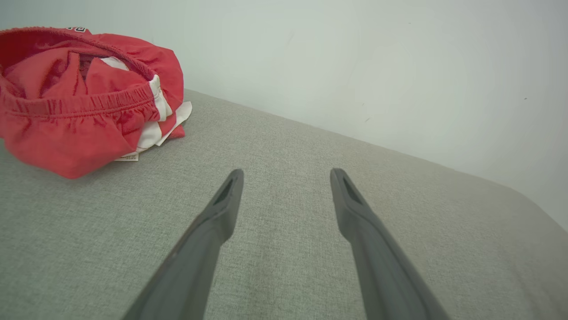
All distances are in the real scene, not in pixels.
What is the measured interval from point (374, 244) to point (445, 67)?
65.8 cm

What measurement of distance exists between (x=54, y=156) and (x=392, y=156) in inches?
19.26

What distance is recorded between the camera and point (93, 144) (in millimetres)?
184

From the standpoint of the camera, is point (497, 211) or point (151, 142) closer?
point (151, 142)

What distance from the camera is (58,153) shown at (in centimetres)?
17.2

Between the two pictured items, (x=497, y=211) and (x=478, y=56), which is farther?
(x=478, y=56)

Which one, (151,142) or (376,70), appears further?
(376,70)

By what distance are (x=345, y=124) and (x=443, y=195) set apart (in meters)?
0.335

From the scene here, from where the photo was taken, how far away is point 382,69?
0.542 metres

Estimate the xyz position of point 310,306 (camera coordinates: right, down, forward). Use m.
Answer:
(0.022, 0.114, 0.178)

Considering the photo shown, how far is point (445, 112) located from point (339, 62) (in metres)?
0.334

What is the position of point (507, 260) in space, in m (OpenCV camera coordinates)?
(0.303, 0.123, 0.279)

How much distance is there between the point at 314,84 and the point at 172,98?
1.293ft

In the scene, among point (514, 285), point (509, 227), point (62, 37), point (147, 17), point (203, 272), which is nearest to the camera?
point (203, 272)

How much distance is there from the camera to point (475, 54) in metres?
0.508

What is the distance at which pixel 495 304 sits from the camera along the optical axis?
224 mm

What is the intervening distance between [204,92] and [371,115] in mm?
471

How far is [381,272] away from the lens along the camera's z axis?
62mm

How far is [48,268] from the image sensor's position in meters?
0.147

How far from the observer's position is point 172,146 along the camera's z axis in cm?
27.2

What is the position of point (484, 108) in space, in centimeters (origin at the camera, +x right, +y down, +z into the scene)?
(55.5, -17.2, 57.9)

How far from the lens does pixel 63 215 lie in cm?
17.6

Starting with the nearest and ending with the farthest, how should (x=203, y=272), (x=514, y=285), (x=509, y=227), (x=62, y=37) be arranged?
1. (x=203, y=272)
2. (x=62, y=37)
3. (x=514, y=285)
4. (x=509, y=227)
